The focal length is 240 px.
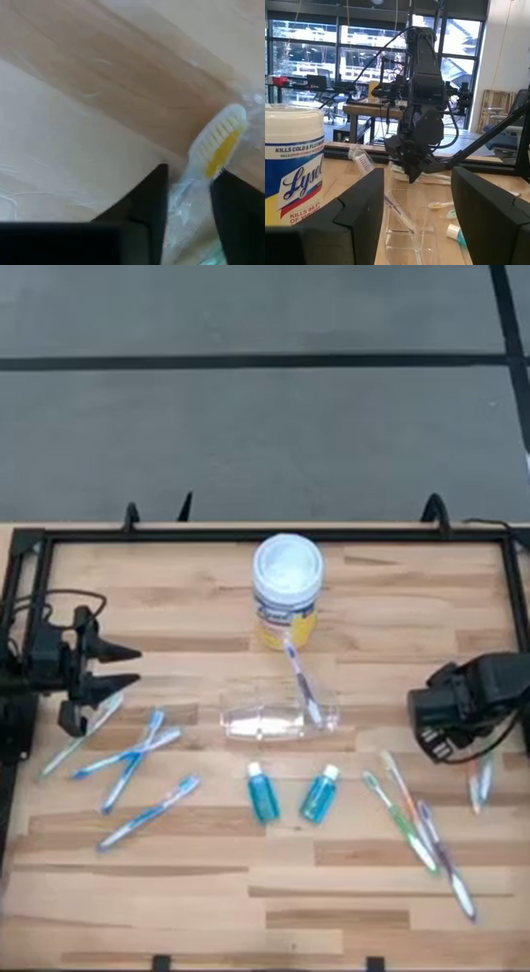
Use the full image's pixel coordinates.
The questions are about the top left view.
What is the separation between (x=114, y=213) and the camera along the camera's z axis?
6.4 centimetres

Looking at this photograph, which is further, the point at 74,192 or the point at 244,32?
the point at 74,192

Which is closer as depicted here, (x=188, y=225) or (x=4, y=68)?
(x=4, y=68)

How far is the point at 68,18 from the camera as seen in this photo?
0.269 feet

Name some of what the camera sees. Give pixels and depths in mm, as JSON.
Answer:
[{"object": "wrapped yellow-bristled toothbrush", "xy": [217, 148], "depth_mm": 90}]

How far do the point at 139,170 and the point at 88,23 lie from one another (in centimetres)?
5.8

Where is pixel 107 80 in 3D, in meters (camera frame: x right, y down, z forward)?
(-0.009, -0.019, 0.089)

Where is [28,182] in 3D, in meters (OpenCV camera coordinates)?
(-0.041, 0.020, 0.102)

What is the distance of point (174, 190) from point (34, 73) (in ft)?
0.227

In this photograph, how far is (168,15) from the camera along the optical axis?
81mm

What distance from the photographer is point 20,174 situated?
0.101 meters

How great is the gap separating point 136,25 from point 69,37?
0.90 inches

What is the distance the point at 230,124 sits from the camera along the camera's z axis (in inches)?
3.57

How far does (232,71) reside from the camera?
0.088 meters

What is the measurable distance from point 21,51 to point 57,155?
0.039 m

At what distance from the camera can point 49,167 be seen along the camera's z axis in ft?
0.328

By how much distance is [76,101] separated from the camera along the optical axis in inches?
3.60
